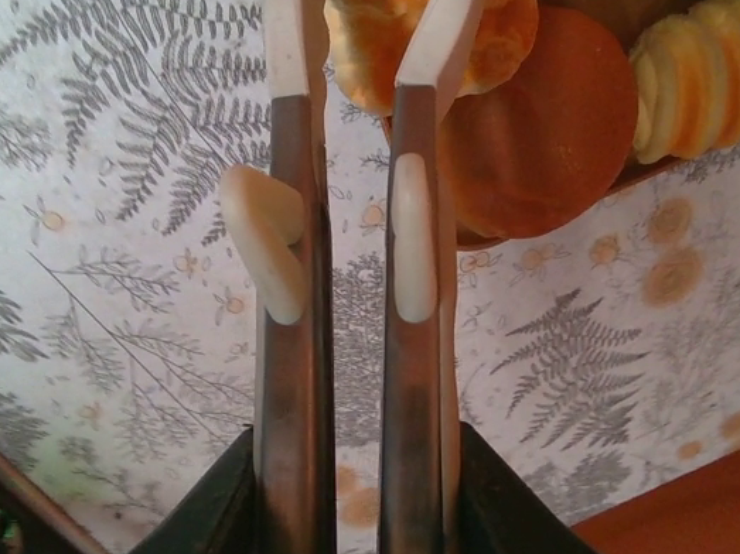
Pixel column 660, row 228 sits 12.2 in from the camera.
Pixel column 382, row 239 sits 10.6 in from the camera.
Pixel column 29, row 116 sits 7.9 in from the camera.
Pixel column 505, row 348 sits 12.8 in from the camera.
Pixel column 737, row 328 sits 14.6 in from the camera.
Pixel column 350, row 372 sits 12.0 in from the camera.
